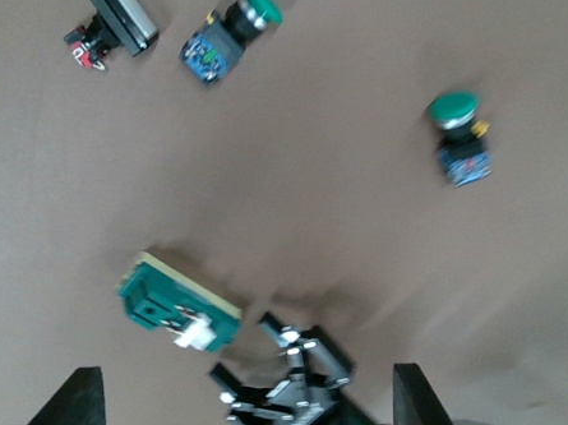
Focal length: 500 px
With 20 inches more along my pointing direction, would I still be short of the switch? Write 1 for yes and 0 for no. 0
Which way is the switch, left or right of the gripper jaws? left
